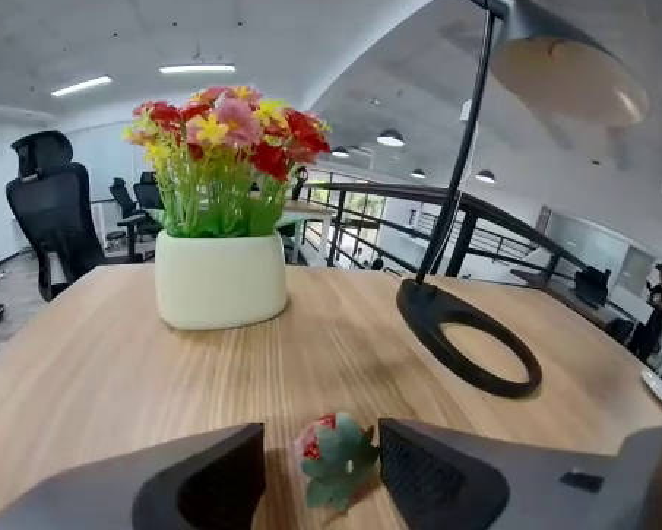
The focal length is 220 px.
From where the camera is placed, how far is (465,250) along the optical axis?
3.363 ft

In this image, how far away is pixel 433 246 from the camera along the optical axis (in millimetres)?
282

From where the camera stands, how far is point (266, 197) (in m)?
0.159

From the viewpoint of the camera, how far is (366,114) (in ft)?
17.597

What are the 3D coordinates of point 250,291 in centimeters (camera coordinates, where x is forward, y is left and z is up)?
(17.0, 6.5, -2.0)

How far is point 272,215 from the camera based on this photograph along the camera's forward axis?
0.174m

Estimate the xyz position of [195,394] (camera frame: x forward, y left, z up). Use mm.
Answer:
(108, 87, -79)

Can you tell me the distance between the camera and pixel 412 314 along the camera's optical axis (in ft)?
0.768

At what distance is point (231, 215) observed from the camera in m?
0.151

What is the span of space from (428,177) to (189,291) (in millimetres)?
8363

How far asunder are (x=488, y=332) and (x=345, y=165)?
7.732m

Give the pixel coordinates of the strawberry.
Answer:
(333, 459)

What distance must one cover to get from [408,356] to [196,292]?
0.608ft

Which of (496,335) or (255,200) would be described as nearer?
(255,200)

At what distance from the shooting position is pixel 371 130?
6037mm

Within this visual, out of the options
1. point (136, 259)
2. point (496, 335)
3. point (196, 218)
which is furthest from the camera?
point (136, 259)

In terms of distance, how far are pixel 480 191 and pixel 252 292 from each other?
25.378 feet

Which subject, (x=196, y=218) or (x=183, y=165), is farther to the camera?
(x=196, y=218)
